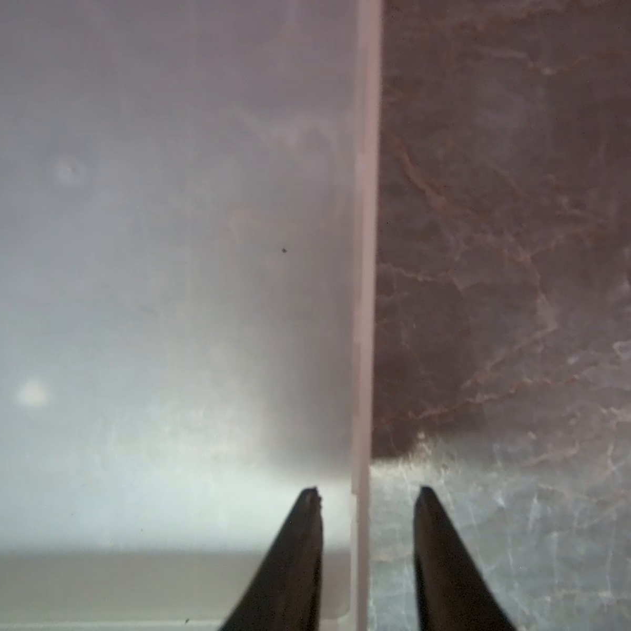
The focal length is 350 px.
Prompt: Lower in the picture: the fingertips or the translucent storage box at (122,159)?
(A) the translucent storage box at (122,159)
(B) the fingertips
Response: B

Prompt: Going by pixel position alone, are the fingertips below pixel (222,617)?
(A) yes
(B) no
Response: B

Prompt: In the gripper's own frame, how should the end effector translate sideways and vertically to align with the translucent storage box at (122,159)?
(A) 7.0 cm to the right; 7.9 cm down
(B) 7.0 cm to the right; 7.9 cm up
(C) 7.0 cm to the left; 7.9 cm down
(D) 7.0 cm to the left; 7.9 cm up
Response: D

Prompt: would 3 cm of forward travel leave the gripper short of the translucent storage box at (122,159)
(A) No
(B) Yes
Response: B

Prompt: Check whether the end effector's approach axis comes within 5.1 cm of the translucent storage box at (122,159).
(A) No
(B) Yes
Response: A

